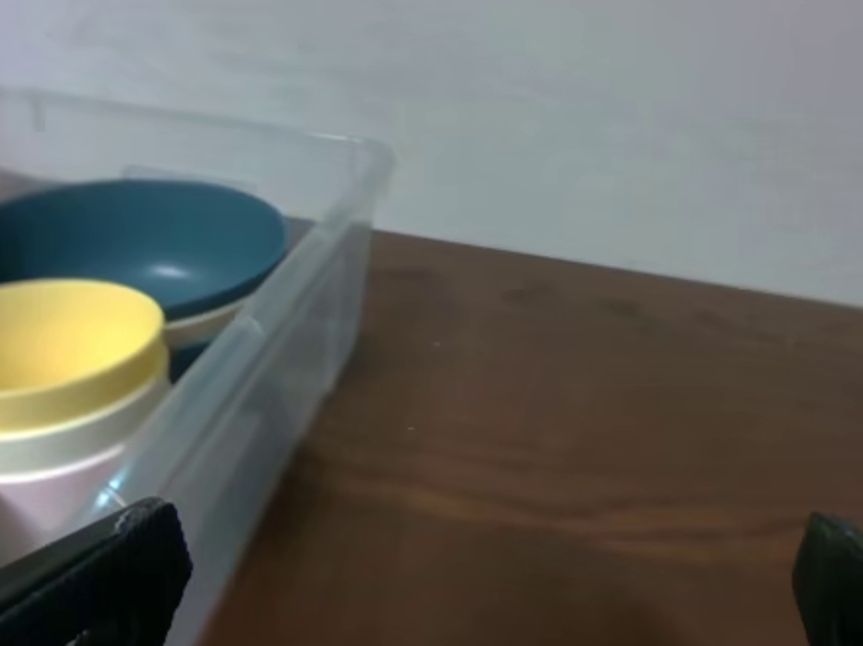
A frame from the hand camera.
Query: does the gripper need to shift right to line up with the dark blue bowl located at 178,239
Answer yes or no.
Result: No
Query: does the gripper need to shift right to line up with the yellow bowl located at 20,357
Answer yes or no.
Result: No
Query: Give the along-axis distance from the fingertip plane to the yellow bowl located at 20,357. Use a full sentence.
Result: Counting only the direction the gripper points, the yellow bowl located at 20,357 is ahead of the jaw tips by 12 cm.
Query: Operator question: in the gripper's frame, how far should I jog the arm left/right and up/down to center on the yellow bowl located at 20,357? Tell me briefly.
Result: Move 16 cm to the left and 3 cm down.
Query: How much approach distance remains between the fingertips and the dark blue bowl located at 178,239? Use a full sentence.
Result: In the pointing direction, the distance still to close between the jaws and the dark blue bowl located at 178,239 is 31 cm.
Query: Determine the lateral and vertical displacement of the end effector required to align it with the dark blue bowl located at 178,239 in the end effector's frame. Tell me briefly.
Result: It's 19 cm to the left and 4 cm down.
